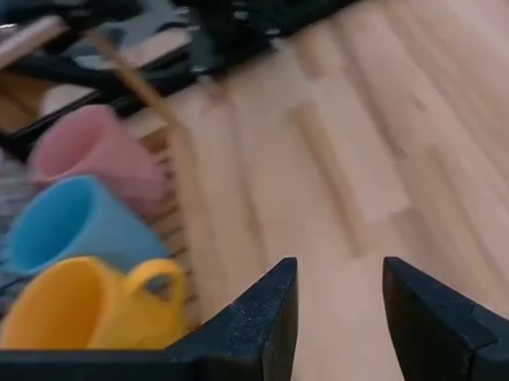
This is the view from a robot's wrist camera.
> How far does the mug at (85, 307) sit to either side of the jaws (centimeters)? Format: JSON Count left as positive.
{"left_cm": 18.3}
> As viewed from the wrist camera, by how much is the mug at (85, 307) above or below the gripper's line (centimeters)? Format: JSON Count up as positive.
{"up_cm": -11.7}
